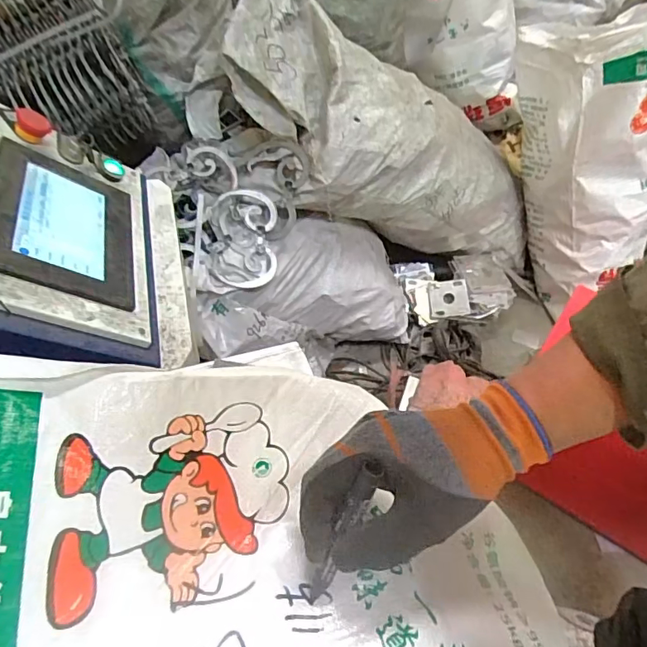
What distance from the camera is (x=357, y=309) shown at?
3.812 ft

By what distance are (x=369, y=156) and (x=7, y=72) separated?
2.399 feet

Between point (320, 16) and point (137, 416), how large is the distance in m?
0.921

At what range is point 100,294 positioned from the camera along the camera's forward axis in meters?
0.506

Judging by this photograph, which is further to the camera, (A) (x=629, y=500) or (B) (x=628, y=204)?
(B) (x=628, y=204)

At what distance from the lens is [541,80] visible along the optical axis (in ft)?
3.813

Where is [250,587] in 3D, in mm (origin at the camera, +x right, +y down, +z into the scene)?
(-52, 188, 355)

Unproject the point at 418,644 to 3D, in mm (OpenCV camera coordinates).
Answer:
(65, 221, 343)

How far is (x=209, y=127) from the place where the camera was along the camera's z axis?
1085mm

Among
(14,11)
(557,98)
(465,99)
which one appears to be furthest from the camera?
(465,99)

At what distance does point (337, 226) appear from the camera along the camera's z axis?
1.131 meters

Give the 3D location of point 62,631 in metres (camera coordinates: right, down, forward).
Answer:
(-0.151, 0.179, 0.289)

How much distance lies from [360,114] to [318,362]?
1.822ft

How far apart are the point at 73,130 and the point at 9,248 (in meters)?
0.652

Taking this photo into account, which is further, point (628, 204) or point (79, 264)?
point (628, 204)

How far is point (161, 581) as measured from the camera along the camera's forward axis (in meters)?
0.333

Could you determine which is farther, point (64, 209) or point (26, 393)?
point (64, 209)

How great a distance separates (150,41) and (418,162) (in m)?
0.644

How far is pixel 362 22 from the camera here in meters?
1.241

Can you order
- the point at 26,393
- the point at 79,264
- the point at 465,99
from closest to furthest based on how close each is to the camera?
1. the point at 26,393
2. the point at 79,264
3. the point at 465,99

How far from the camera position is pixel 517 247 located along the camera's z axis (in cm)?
140.5

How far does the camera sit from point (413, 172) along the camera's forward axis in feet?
3.596

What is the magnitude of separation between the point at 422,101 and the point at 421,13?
0.488 metres
